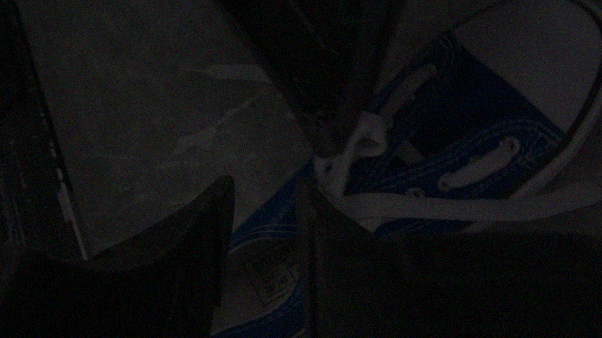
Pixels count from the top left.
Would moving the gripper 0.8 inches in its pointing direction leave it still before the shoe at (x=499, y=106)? yes
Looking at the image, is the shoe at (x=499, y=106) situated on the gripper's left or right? right
